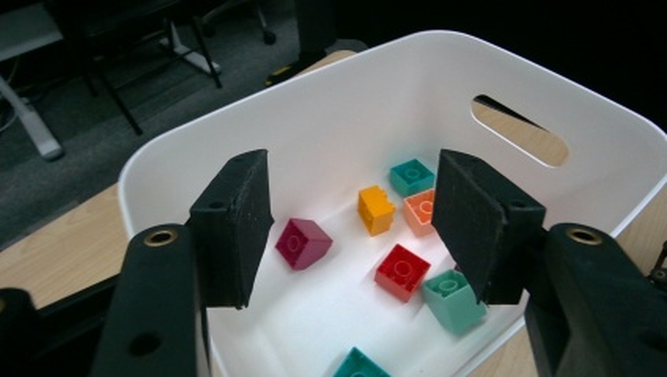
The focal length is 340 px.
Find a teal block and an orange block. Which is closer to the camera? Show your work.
Teal block: pixel (447, 292), depth ~ 25.1 cm
Orange block: pixel (376, 209), depth ~ 29.2 cm
Comparison: 25.1 < 29.2
Answer: teal block
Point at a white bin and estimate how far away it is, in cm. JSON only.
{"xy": [368, 113], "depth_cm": 28.6}
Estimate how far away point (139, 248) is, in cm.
6.8
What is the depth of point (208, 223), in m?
0.076
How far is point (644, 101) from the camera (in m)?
0.649
